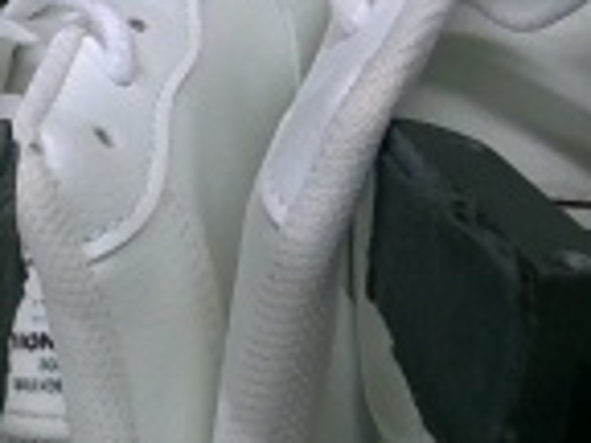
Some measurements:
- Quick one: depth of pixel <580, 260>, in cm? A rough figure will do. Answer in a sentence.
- Pixel <580, 260> has a depth from the camera of 8 cm.
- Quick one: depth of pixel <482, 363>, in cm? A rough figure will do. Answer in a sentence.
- Pixel <482, 363> has a depth from the camera of 8 cm.
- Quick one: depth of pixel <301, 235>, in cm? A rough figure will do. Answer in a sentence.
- Pixel <301, 235> has a depth from the camera of 10 cm.
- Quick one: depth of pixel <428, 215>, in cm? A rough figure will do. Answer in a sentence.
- Pixel <428, 215> has a depth from the camera of 9 cm.
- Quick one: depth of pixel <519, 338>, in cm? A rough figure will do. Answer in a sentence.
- Pixel <519, 338> has a depth from the camera of 8 cm.
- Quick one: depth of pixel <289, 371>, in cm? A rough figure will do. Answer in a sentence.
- Pixel <289, 371> has a depth from the camera of 10 cm.
